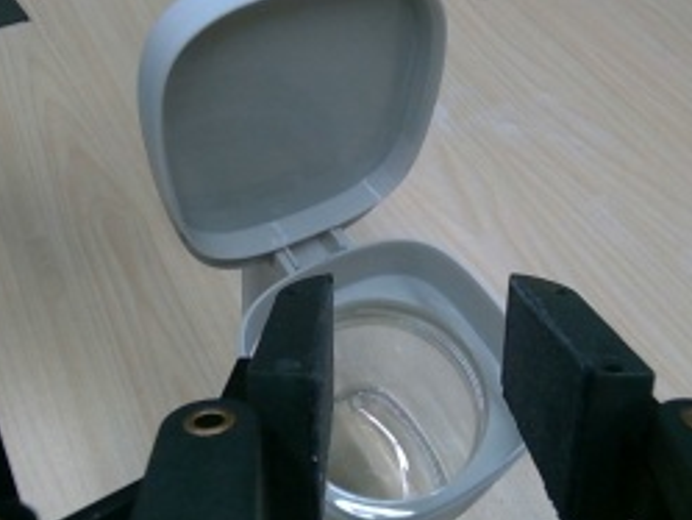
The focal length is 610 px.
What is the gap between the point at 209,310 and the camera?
27.9 cm

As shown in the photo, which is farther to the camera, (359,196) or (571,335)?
(359,196)

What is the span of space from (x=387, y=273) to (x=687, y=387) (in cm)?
18.2

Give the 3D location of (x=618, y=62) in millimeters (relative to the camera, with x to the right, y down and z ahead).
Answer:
(195, -141, 429)

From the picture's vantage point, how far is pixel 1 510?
0.198ft

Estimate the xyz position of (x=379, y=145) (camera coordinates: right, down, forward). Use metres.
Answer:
(0.010, -0.033, 0.180)

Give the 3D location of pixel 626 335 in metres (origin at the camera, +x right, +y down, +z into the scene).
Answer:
(0.140, 0.037, 0.293)

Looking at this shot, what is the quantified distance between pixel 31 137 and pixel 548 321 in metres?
0.321

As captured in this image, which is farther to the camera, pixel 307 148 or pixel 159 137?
pixel 307 148

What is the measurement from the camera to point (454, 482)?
14.2cm

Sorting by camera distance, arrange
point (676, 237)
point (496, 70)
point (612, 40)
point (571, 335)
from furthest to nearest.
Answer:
point (612, 40), point (496, 70), point (676, 237), point (571, 335)

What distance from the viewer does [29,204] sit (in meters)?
0.306

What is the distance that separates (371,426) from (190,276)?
0.363ft

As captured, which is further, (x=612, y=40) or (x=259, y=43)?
(x=612, y=40)

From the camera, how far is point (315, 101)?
0.160m

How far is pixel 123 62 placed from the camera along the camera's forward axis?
372 millimetres

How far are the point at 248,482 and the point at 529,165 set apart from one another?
0.329m

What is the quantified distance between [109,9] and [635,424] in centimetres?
41.9

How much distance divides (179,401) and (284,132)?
0.461ft

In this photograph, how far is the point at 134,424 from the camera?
0.246 metres

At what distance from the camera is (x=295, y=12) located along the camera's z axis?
14.2cm

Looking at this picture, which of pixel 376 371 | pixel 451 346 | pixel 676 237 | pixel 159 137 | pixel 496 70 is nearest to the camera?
pixel 159 137

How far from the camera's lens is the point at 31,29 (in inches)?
15.09
